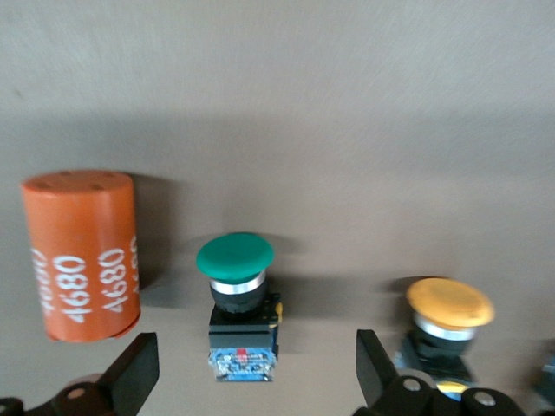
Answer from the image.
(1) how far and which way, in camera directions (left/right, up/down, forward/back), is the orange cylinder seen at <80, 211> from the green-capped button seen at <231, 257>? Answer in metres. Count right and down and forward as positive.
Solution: [-0.063, -0.023, -0.021]
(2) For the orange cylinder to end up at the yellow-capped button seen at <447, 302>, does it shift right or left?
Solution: right
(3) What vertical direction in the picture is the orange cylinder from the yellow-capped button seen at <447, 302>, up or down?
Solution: up
